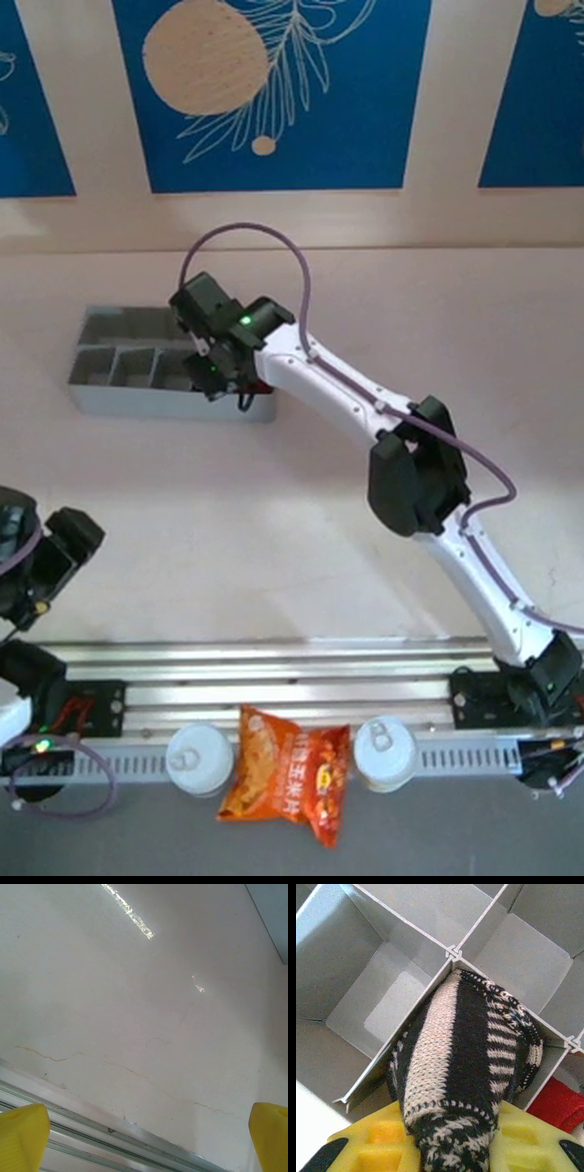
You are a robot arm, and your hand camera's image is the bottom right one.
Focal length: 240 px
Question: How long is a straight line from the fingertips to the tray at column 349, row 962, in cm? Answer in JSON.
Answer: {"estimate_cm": 11.4}

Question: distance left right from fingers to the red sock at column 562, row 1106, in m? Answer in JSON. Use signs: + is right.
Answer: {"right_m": 0.044}

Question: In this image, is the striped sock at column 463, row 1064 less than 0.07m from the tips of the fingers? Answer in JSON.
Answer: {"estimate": true}

